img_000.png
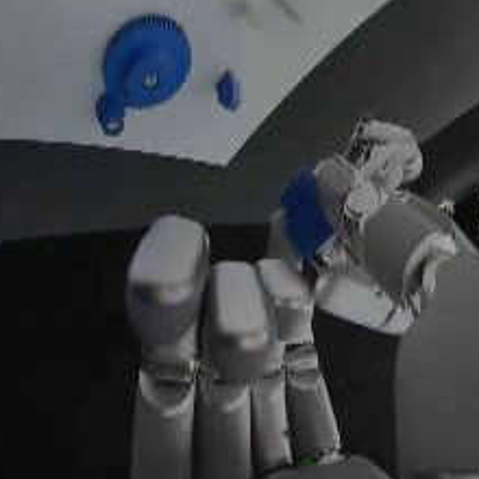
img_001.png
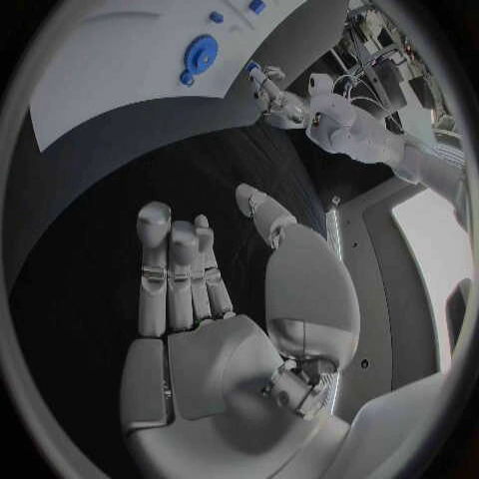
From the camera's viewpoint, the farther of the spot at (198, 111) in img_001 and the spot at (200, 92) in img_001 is the spot at (198, 111) in img_001.
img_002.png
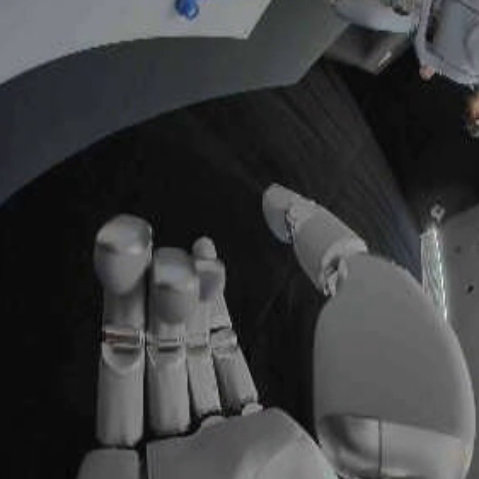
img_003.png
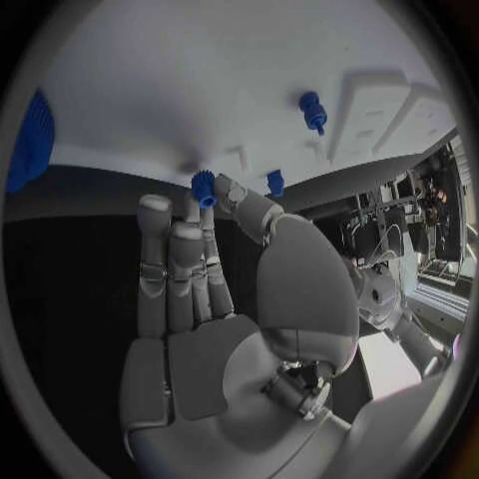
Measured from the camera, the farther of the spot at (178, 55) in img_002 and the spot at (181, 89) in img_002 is the spot at (181, 89) in img_002.
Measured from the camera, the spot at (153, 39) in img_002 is 223 mm away.
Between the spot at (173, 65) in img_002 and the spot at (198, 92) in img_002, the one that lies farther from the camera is the spot at (198, 92) in img_002.
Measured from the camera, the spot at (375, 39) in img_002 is 1086 mm away.
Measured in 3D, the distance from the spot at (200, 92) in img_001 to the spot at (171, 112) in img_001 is 72 mm.
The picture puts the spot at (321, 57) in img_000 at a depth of 266 mm.
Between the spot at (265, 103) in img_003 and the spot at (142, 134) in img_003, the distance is 77 mm.
